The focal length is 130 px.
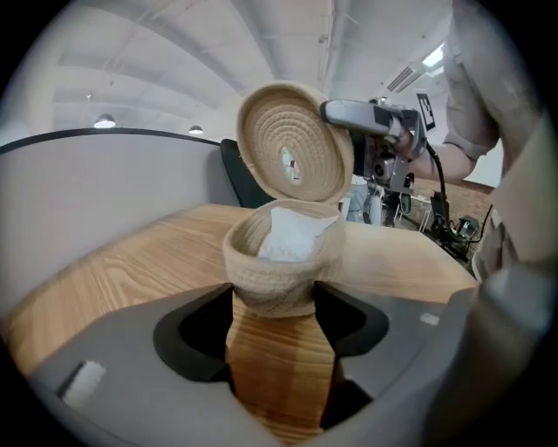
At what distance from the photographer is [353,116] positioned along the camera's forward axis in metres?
0.104

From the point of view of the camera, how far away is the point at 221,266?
17.7cm

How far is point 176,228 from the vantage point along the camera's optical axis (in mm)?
269

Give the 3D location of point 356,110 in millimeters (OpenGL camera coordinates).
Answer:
(82, 115, -100)

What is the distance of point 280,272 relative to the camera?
77mm

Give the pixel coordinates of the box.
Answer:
[280,261]

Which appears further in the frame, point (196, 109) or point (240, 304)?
point (196, 109)

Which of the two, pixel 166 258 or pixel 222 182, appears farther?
pixel 222 182

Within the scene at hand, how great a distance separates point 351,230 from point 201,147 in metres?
0.597

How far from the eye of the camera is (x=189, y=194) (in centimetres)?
42.8

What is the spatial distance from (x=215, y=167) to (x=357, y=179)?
3.613 feet

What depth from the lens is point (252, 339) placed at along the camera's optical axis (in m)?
0.092

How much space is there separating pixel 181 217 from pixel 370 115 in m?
0.449

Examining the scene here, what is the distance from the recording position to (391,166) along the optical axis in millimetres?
140

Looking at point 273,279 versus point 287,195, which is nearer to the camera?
point 273,279

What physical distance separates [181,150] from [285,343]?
0.546 m

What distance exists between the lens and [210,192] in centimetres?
53.7

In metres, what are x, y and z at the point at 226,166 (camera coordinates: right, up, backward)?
(-0.205, 0.225, -0.494)
